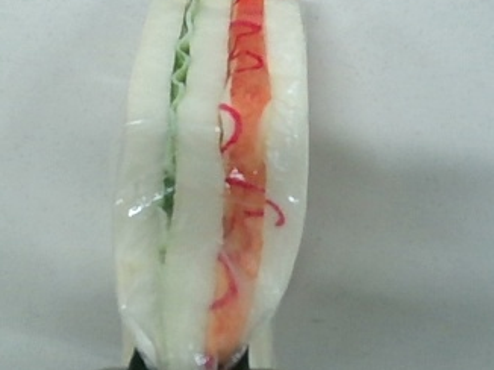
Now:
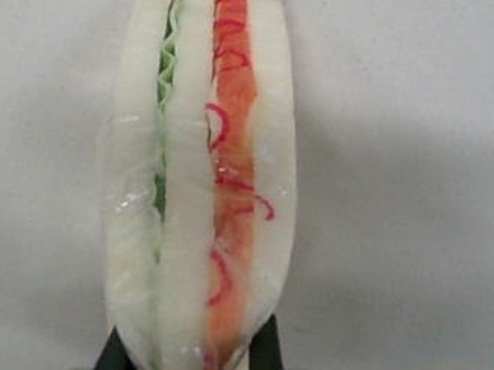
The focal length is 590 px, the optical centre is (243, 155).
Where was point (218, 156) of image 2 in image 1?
[230, 160]
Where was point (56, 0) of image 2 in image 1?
[76, 32]
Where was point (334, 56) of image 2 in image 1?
[328, 65]
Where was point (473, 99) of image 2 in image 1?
[459, 95]
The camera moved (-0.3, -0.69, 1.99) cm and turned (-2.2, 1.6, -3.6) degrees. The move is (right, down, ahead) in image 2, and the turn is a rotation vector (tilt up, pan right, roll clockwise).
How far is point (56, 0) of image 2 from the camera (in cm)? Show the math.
In image 1: (76, 32)
Lens distortion: small
With the camera's turn undone = (76, 32) rotated by (2.2, -1.6, 3.6) degrees = (65, -4)
Disparity in x = 65 - 56 = 9 px, too small to triangulate
Depth by eye ≈ 20.1 cm
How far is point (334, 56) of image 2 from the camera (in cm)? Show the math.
In image 1: (328, 65)
Lens distortion: small
With the camera's turn undone = (328, 65) rotated by (2.2, -1.6, 3.6) degrees = (318, 47)
Disparity in x = 318 - 334 = -16 px
Pixels from centre = 318 - 243 = 75 px
Depth = (focal length · move right - pixels from centre · move ahead) / disparity = (590 · (-0.3) - 75 · 1.99) / (-16) = (-177 - 149.25) / (-16) = -326.25 / (-16) = 20.4 cm
